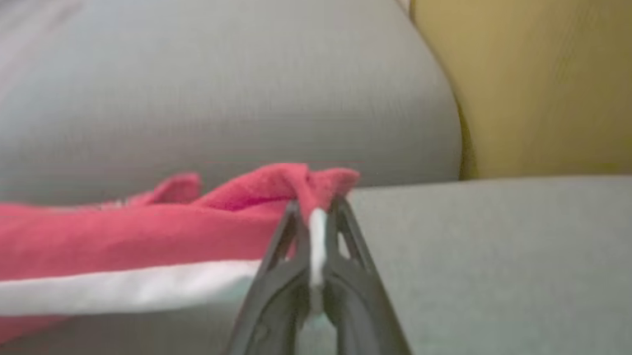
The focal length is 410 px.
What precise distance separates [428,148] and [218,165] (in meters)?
0.233

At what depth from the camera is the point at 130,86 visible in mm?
443

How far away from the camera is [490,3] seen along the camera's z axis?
1.392ft

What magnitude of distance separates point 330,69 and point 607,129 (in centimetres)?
28.0

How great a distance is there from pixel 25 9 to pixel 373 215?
82.13 inches

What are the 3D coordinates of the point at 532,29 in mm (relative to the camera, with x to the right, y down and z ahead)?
(197, -135, 367)

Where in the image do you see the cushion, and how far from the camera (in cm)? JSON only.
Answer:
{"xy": [608, 307], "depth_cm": 21.1}

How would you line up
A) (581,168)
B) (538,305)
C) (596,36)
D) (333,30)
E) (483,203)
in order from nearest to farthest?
(538,305)
(483,203)
(596,36)
(581,168)
(333,30)

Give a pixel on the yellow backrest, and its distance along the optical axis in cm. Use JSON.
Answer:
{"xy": [608, 12], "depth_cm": 31.6}

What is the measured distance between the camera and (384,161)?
1.481 feet

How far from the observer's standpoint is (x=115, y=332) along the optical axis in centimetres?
20.5

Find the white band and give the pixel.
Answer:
(32, 295)

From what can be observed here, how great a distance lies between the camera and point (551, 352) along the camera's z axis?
19.2 cm

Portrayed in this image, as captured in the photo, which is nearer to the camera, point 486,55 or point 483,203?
point 483,203

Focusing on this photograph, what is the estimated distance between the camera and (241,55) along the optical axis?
0.472 m

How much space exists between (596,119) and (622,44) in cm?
7.4

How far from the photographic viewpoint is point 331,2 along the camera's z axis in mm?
592

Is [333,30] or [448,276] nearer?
[448,276]

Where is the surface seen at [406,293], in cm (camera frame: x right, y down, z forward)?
(4.9, 6.3, 22.0)

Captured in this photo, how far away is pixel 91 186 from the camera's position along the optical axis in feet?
1.415
